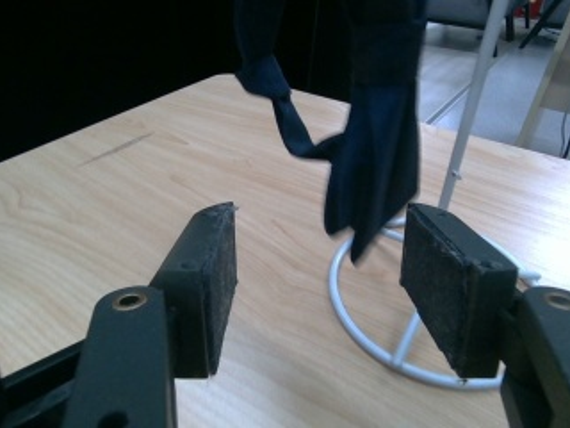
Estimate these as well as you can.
which one is more distant the spot at pixel (314, 264) or the spot at pixel (492, 143)
=> The spot at pixel (492, 143)
which one is more distant the spot at pixel (433, 79) or the spot at pixel (6, 213)
=> The spot at pixel (433, 79)
which one is more distant the spot at pixel (373, 264) or the spot at pixel (168, 175)
=> The spot at pixel (168, 175)
Depth to the spot at pixel (70, 184), please. Round it.
=> ~14 in
Based on this photo, what's the distance between the spot at pixel (492, 143) and the spot at pixel (433, 79)? Round it.
=> ~88 in
